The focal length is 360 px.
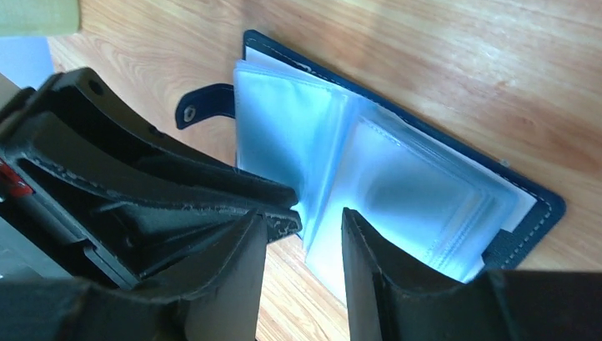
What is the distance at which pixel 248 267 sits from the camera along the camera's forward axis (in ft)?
0.341

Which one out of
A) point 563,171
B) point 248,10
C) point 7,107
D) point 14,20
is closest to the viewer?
point 563,171

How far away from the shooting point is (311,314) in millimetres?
238

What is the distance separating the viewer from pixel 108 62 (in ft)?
1.152

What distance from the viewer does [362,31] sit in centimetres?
14.6

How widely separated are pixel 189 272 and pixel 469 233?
9.9cm

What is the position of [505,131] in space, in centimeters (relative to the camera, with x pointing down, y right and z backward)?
(-1.3, 6.9, -11.9)

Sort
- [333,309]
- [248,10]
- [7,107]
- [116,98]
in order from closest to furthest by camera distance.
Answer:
[7,107] → [116,98] → [248,10] → [333,309]

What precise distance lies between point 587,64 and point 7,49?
0.652 meters

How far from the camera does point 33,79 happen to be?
543mm

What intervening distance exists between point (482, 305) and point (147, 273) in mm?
157

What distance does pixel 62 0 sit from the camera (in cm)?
34.4

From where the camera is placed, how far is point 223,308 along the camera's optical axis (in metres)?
0.073

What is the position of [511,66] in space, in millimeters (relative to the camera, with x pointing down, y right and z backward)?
(-33, 67, -112)

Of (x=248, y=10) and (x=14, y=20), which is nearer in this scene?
(x=248, y=10)

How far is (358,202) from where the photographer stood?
0.158 metres

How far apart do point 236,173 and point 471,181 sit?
10.8 centimetres

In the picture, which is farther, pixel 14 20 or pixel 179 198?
pixel 14 20

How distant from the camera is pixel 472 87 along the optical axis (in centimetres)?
12.2

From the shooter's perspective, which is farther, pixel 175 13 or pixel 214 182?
pixel 175 13

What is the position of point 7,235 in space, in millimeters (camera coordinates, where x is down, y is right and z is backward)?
(23, -105, -127)

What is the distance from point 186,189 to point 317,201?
6.3 cm
